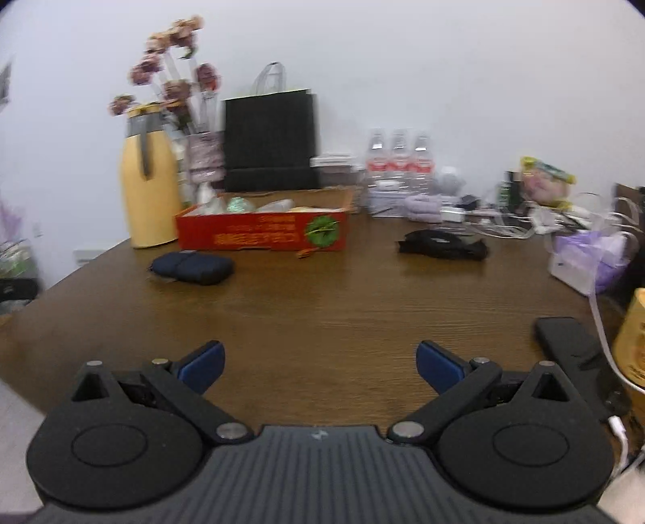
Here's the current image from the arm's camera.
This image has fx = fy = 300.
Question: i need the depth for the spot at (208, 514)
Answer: 32 millimetres

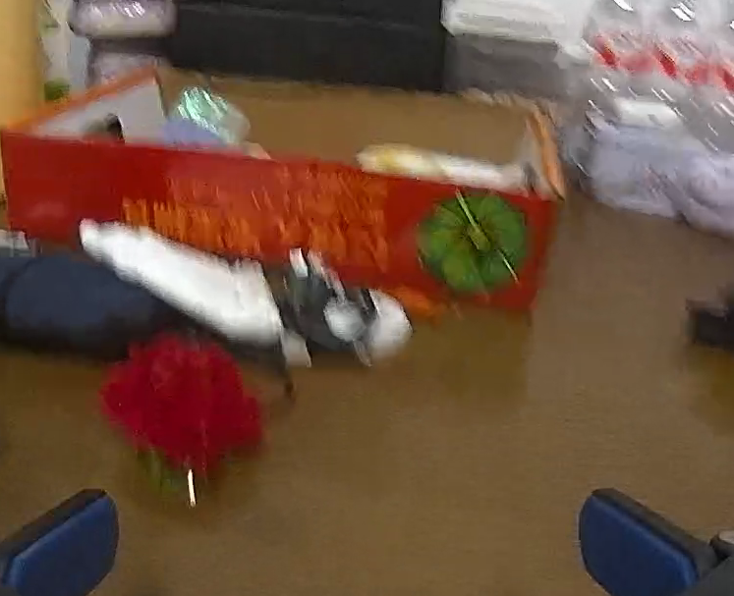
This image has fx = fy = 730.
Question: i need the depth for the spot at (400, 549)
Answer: 228 millimetres

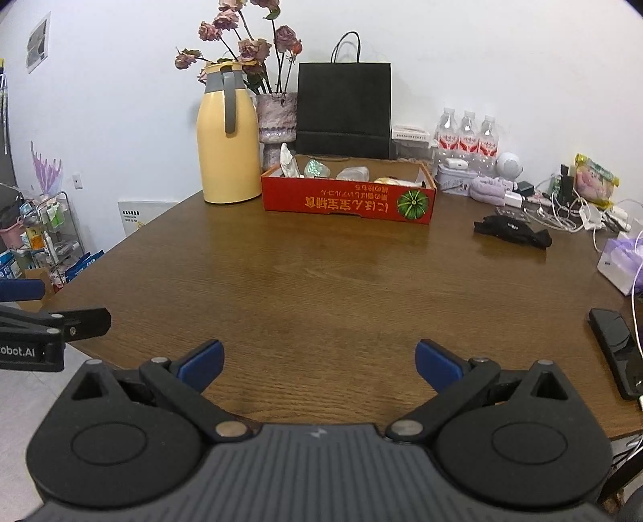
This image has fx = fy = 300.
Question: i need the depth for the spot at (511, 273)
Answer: 388 millimetres

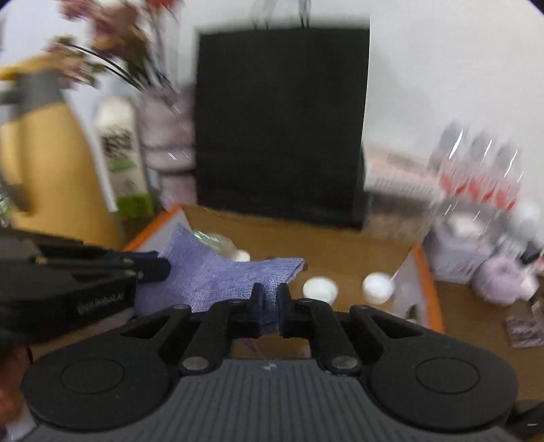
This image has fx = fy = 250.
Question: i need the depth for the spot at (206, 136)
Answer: 363 millimetres

